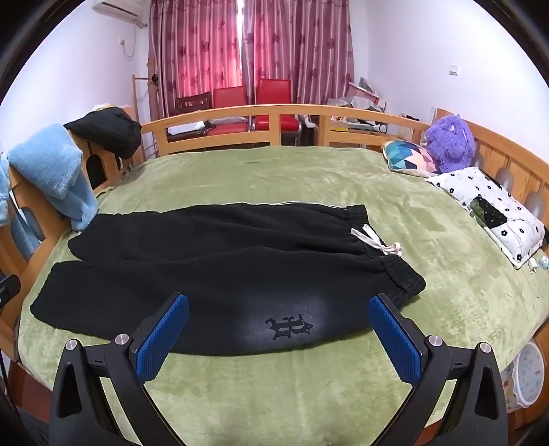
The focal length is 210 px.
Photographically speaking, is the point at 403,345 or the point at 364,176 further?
the point at 364,176

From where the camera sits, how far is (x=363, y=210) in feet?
1.693

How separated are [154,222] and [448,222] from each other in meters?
0.931

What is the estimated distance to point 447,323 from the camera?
28.4 centimetres

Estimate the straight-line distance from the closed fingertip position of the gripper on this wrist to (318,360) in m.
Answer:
0.215

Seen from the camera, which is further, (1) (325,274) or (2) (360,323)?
(1) (325,274)

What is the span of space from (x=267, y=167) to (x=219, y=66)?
1.852m

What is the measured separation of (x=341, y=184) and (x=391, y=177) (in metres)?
0.292

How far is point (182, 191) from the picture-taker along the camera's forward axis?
0.724 m

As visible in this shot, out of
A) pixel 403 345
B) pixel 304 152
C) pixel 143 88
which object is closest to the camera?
pixel 403 345

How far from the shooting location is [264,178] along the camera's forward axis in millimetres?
782

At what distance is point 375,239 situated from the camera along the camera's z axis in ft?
1.417

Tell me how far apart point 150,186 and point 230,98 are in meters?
1.605

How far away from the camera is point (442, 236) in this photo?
495 mm

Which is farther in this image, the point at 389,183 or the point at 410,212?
the point at 389,183

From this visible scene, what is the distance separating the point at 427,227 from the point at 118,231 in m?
0.933

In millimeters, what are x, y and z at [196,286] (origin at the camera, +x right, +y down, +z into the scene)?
(-150, 96, 357)

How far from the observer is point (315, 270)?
0.377 meters

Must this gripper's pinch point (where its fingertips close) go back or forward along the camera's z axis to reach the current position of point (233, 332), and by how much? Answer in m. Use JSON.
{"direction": "forward", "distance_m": 0.172}

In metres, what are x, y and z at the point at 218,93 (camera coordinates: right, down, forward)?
(-0.641, -1.499, 1.822)

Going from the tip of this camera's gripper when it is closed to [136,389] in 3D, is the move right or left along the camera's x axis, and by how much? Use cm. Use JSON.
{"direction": "left", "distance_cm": 4.7}

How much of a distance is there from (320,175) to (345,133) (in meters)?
0.461

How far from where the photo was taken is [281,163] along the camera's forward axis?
90.0 centimetres

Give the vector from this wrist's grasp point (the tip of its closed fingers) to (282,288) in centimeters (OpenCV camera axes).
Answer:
(0.5, 5.8, 23.2)

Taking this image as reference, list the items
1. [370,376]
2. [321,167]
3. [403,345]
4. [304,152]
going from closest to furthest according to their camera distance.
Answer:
[403,345], [370,376], [321,167], [304,152]

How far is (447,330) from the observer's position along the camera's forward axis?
27.1 cm

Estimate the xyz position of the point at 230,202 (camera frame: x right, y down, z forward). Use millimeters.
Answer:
(-150, -100, 648)
